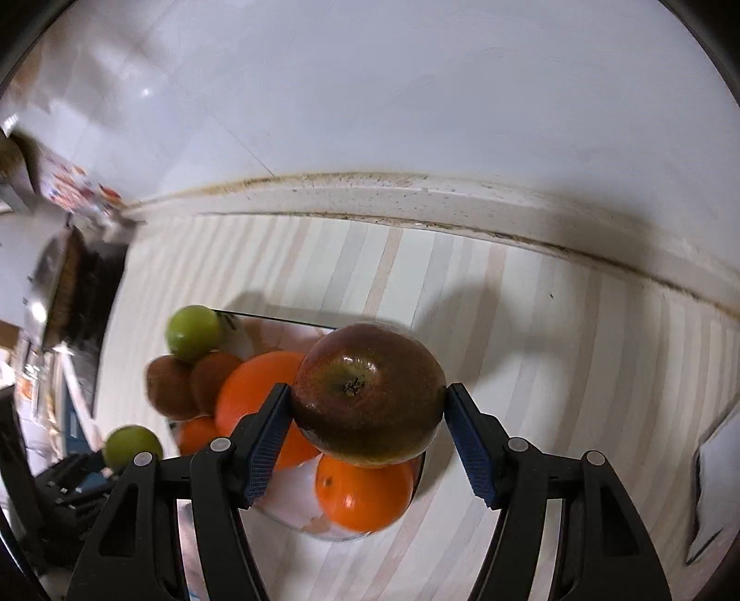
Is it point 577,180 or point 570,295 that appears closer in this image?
point 577,180

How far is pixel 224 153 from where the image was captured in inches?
8.29

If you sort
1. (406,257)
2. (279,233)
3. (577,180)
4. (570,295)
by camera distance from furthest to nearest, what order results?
(279,233)
(406,257)
(570,295)
(577,180)

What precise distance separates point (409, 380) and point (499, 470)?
44mm

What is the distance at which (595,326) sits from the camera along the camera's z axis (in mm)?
160

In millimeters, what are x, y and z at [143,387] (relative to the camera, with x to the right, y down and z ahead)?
(-330, 108, 315)

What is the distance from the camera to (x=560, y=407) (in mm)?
157

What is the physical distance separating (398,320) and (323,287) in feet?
0.239

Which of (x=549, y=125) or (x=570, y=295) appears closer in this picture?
(x=549, y=125)

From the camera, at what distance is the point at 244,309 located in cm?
27.1

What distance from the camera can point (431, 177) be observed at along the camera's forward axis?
184 mm

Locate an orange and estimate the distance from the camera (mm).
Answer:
(363,492), 130 mm

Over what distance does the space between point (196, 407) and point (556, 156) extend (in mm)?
331

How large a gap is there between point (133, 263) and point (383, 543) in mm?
598

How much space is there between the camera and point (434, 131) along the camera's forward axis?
0.140 metres

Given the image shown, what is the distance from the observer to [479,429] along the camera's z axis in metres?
0.079

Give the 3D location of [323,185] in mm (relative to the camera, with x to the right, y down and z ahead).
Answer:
(-37, -106, 219)

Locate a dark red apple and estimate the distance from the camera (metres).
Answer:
(368,393), 0.095 metres

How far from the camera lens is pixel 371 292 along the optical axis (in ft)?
0.744
